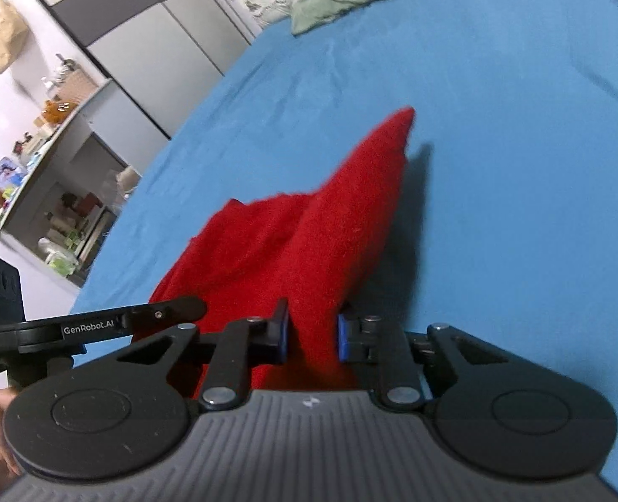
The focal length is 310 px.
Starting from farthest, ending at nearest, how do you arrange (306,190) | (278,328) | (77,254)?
1. (77,254)
2. (306,190)
3. (278,328)

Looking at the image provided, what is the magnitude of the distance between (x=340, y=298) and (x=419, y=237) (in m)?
0.11

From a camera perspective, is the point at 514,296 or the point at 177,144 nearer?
the point at 514,296

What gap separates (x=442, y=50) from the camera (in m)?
0.35

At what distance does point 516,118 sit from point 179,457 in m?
0.31

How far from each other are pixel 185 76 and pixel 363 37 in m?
0.85

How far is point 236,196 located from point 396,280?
0.26 metres

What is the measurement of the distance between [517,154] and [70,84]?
1.12m

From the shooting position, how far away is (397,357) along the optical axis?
74 millimetres

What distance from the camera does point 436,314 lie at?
177 mm

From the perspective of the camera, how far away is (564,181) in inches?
6.50

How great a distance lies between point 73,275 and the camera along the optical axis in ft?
2.93

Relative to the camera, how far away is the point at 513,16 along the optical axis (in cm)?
31.0

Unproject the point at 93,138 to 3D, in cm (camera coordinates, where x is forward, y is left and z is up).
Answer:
(78.7, 70.2, 35.4)

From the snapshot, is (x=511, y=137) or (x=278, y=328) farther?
(x=511, y=137)

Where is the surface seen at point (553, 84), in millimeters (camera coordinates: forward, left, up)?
(209, -250, 165)

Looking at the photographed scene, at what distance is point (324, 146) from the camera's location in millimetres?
354

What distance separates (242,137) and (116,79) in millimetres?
693

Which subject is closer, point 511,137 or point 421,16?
point 511,137

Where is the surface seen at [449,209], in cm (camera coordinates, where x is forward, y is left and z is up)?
(21.2, -10.3, 2.9)

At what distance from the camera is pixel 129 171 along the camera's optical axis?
2.804 ft

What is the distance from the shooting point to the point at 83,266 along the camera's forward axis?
927mm

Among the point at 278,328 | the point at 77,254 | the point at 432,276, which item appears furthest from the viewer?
the point at 77,254
